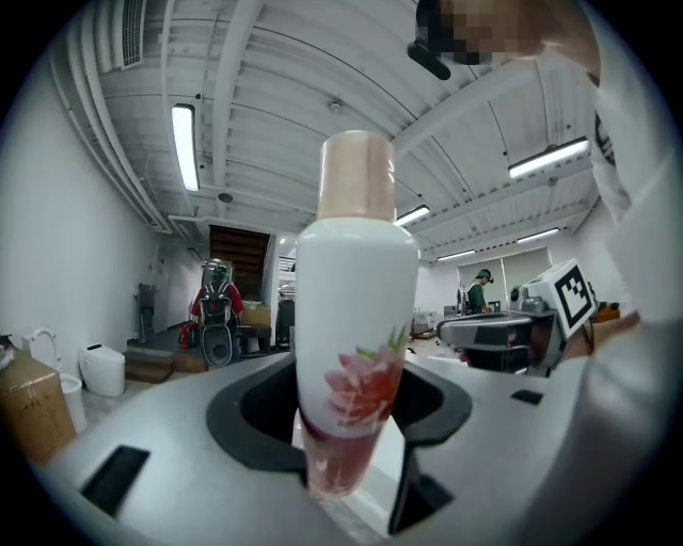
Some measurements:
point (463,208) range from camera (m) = 2.60
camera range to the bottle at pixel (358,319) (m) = 0.06
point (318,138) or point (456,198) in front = point (318,138)
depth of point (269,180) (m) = 2.16
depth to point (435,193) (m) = 2.43
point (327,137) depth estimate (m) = 1.53
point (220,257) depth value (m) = 3.50
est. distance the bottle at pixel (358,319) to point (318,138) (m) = 2.18
